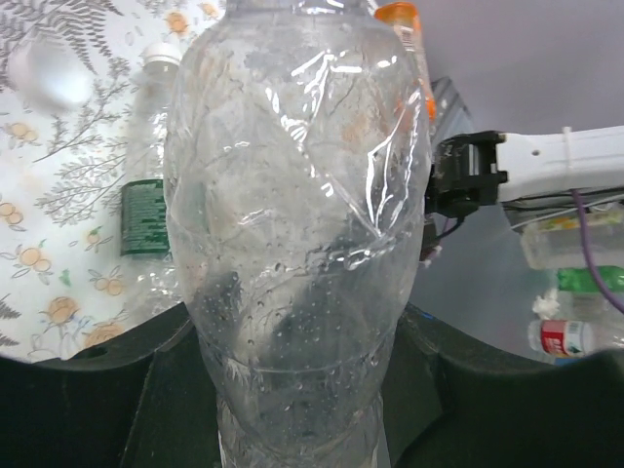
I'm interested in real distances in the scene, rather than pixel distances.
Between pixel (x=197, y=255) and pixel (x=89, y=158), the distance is 0.27 m.
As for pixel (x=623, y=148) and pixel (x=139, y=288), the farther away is pixel (x=623, y=148).
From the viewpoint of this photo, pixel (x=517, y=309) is 0.71 m away.
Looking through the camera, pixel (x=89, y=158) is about 0.30 m away.
